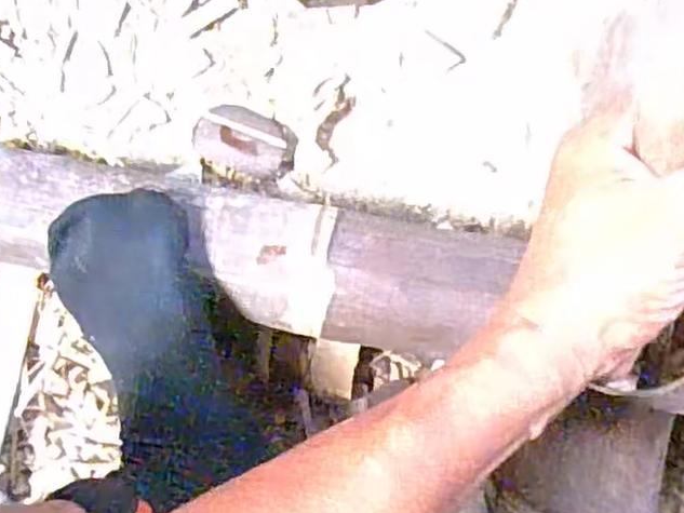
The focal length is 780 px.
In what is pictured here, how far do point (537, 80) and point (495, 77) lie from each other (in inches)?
0.98

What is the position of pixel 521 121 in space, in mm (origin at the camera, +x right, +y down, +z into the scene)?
(108, -83, 482)

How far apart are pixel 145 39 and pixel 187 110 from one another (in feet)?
0.185

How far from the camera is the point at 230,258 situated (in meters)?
0.417

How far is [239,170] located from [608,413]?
26.0 cm

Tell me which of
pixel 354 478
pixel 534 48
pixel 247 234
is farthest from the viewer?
pixel 534 48

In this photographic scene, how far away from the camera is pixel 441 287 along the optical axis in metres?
0.406

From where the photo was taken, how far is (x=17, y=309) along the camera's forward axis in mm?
503

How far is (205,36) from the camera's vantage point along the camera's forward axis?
494mm

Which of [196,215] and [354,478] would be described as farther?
[196,215]

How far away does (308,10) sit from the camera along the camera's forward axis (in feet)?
1.605

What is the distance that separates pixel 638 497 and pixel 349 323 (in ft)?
0.609

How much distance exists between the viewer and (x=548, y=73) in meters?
0.479

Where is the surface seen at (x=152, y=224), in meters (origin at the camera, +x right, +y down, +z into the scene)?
(-0.100, -0.017, 0.401)

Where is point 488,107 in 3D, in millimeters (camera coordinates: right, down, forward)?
(90, -92, 485)

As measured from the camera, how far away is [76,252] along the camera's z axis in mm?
409

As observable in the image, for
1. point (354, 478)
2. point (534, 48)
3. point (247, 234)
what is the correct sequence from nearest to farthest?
point (354, 478), point (247, 234), point (534, 48)

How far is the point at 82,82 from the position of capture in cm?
50.1

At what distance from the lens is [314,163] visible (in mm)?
496

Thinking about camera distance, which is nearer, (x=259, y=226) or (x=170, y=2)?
(x=259, y=226)

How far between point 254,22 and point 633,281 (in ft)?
0.999

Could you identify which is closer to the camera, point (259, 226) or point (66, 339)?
point (259, 226)

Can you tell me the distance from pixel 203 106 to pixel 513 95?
0.195 meters
